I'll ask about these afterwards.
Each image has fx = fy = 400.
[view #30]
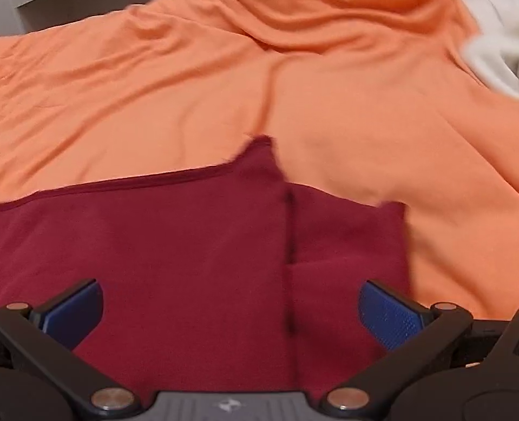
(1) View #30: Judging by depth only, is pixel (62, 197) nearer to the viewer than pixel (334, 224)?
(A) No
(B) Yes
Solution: A
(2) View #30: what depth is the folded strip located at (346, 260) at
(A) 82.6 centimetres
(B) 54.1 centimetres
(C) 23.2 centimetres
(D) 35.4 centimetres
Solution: C
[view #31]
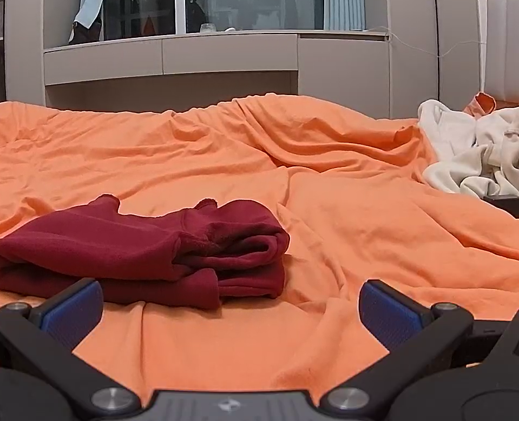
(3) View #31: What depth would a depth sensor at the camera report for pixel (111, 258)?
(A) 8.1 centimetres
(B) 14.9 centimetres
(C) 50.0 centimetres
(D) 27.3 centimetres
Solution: D
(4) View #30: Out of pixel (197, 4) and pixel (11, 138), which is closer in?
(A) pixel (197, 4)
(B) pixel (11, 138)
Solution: B
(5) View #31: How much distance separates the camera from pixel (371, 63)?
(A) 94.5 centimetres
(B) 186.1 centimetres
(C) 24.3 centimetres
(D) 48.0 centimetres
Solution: B
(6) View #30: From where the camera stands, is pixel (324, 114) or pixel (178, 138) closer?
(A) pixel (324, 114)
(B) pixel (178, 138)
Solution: A
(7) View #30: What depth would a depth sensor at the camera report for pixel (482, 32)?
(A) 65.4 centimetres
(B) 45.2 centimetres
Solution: B
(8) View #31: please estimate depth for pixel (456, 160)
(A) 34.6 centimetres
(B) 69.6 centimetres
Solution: B
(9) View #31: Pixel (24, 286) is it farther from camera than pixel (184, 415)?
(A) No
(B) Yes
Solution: B
